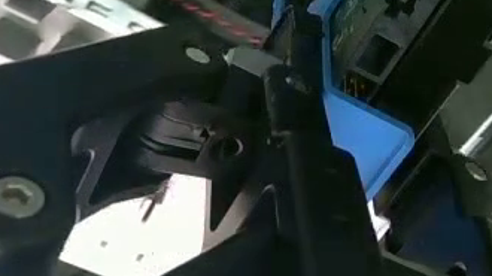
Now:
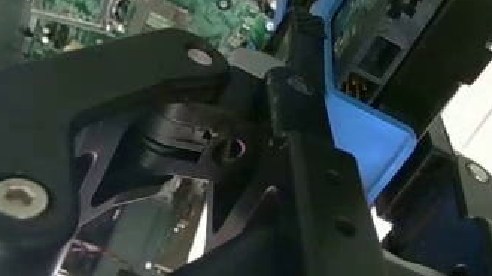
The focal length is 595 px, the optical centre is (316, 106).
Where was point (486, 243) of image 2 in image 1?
on the gripper
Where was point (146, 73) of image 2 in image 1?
on the gripper
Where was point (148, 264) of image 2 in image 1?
hidden
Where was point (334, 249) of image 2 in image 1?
on the gripper
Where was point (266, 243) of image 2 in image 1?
on the gripper
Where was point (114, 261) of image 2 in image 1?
hidden
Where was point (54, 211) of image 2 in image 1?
on the gripper
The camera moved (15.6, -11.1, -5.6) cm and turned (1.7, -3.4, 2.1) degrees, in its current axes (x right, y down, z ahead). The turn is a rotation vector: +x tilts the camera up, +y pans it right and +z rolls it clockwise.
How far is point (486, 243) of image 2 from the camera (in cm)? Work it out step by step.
Match in image 1: it moves with the camera, so can't triangulate
Depth by eye ≈ 9.5 cm
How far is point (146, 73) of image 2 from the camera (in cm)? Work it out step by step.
Match in image 1: it moves with the camera, so can't triangulate
Depth by eye ≈ 9.7 cm
